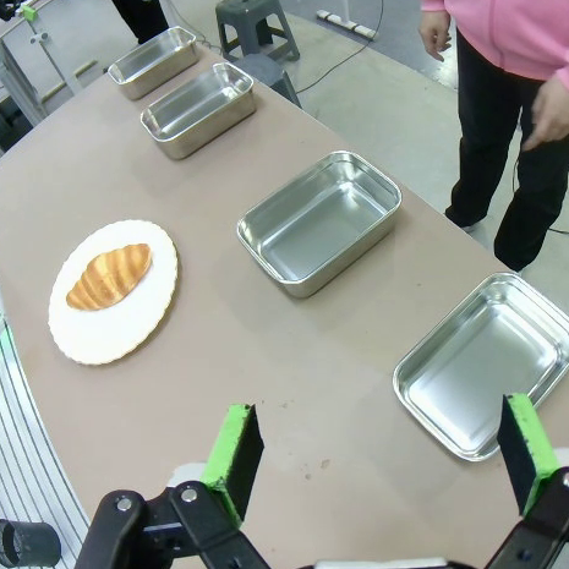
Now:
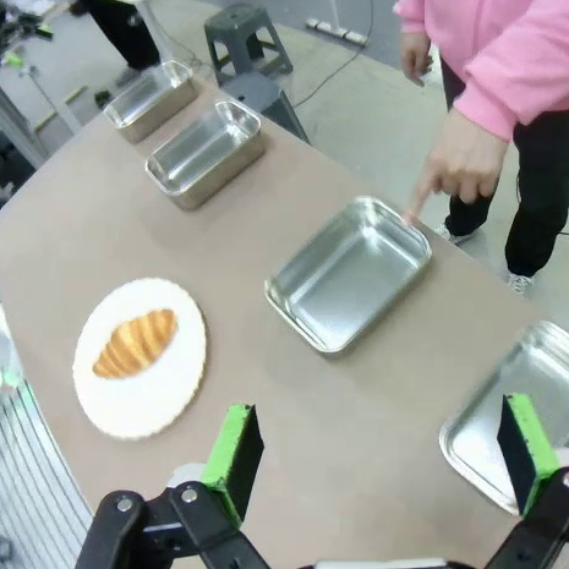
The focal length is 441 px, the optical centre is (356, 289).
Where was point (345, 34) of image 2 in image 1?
[354, 27]
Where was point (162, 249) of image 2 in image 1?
[147, 193]
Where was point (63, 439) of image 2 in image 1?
[30, 369]
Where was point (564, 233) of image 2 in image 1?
[555, 230]
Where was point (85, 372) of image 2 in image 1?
[58, 301]
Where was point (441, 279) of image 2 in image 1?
[411, 232]
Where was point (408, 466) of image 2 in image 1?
[361, 410]
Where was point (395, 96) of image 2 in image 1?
[399, 89]
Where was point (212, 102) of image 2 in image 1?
[210, 64]
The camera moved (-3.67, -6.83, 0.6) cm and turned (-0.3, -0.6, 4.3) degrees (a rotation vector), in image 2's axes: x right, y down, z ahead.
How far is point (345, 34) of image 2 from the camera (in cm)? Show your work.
In image 1: (354, 27)
Lens distortion: too large to triangulate
Estimated depth: about 223.0 cm
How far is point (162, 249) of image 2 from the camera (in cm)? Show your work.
In image 1: (147, 193)
Lens distortion: too large to triangulate
Estimated depth: about 63.1 cm
